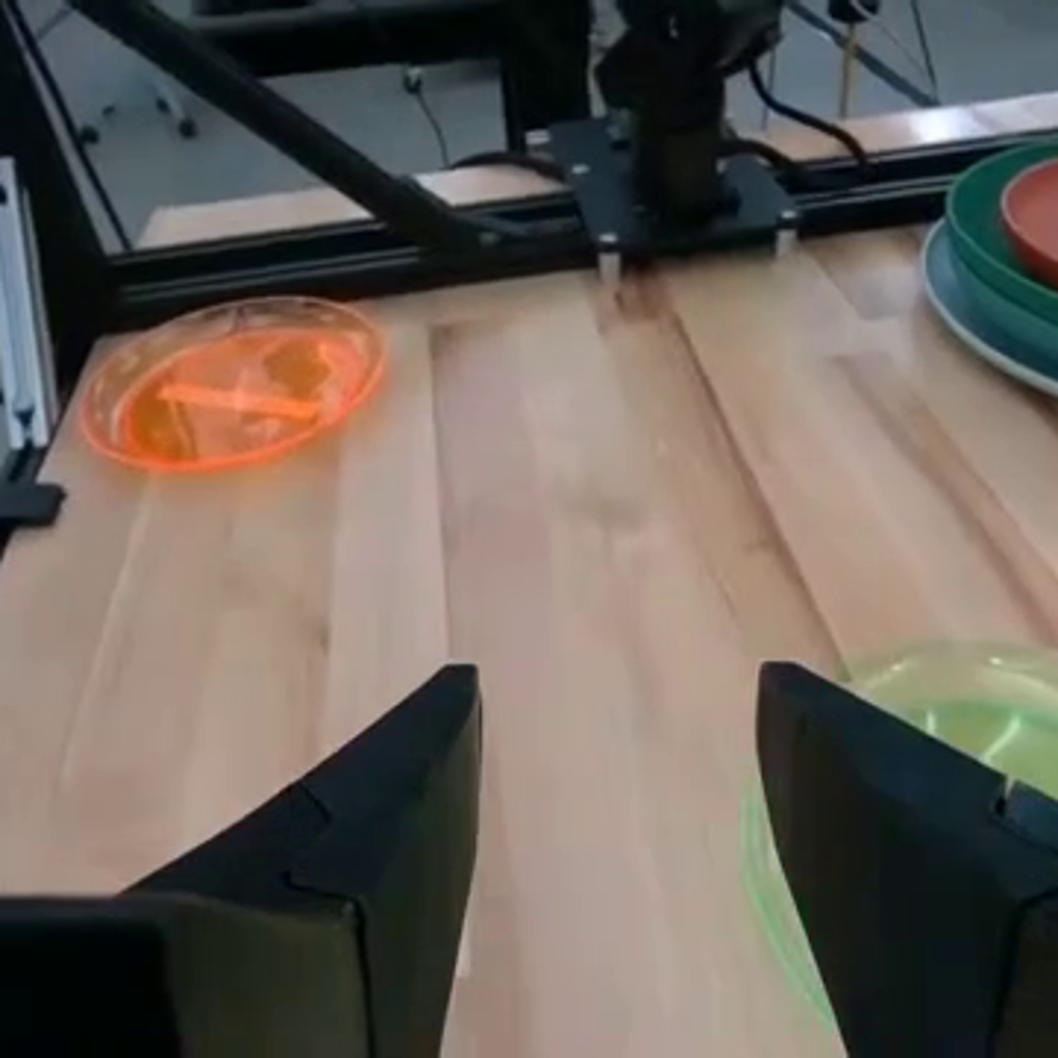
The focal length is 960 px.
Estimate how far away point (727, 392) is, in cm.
45.7
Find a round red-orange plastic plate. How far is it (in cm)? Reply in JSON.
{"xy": [233, 383], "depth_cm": 49.5}
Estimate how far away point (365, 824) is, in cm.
6.7
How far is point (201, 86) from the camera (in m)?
0.477
